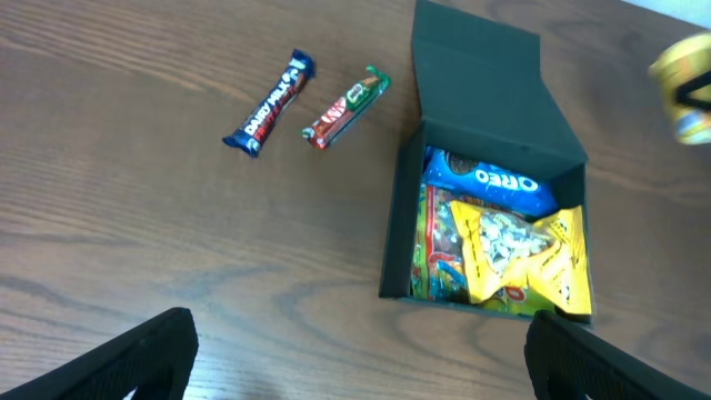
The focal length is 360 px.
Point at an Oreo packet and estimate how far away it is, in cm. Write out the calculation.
Position in the image: (462, 176)
Opposite edges: (486, 201), (498, 167)
Size in pixels = sqrt((498 - 486)**2 + (201 - 167)**2) = 36 px
Physical size ~ 4.2 cm
Depth = focal length * physical size / size in pixels = 360 * 4.2 / 36 = 42.0 cm
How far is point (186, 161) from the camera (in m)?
0.39
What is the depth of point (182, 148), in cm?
39.0
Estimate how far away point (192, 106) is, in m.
0.40
